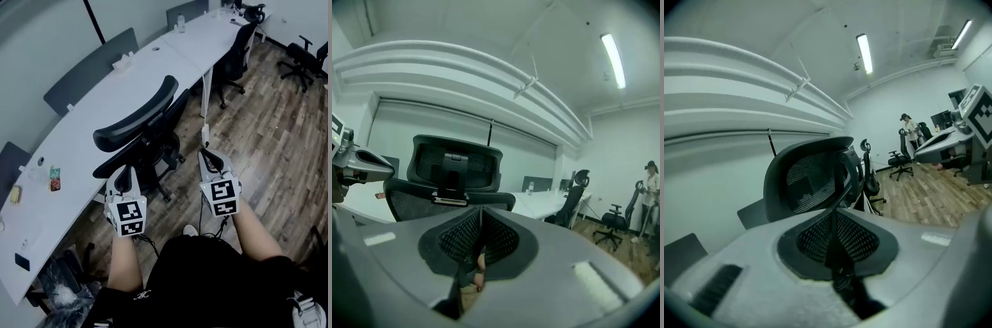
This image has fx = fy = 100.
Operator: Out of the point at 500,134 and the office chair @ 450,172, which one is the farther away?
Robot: Of the point at 500,134 and the office chair @ 450,172, the more remote from the camera is the point at 500,134.
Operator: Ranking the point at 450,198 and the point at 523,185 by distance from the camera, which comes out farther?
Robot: Given the point at 450,198 and the point at 523,185, the farther one from the lens is the point at 523,185.
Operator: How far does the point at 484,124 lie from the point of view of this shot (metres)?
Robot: In this image, the depth of the point at 484,124 is roughly 1.35 m.
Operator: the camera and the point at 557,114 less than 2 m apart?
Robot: yep
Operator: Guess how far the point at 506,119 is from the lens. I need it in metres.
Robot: The camera sees the point at 506,119 at a depth of 1.34 m.
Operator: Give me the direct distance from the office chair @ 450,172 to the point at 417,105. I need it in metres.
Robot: The Euclidean distance from the office chair @ 450,172 to the point at 417,105 measures 1.38 m.
